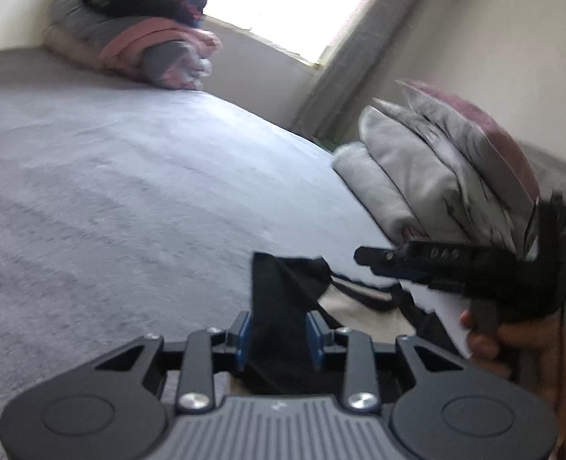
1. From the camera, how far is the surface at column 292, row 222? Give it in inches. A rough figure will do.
It's 18 inches away.
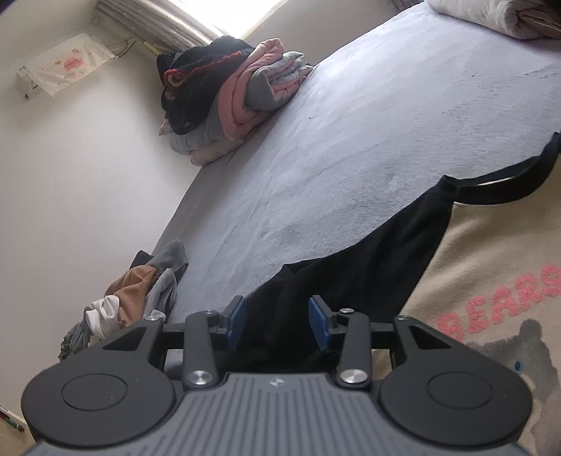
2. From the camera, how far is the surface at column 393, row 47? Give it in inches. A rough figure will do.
It's 23 inches away.
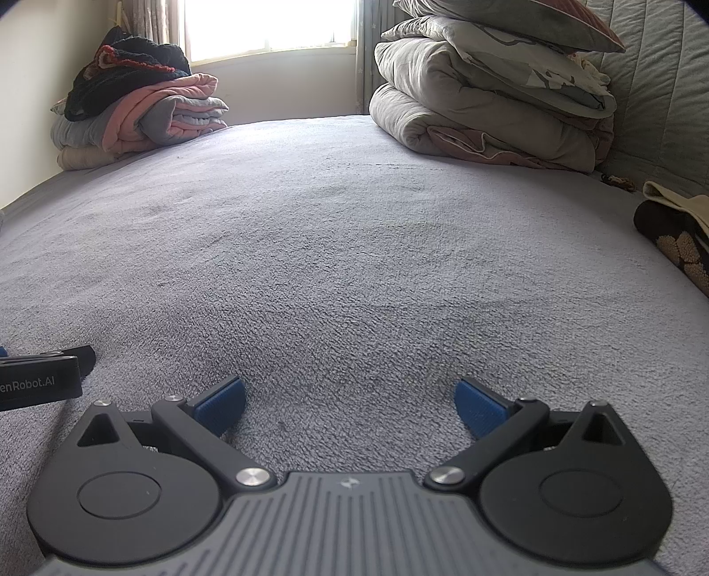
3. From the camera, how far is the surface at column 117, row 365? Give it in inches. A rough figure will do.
It's 6 inches away.
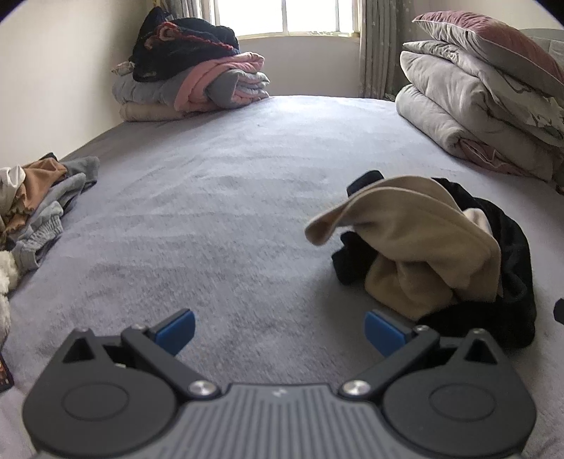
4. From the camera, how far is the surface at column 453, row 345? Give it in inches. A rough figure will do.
It's 3 inches away.
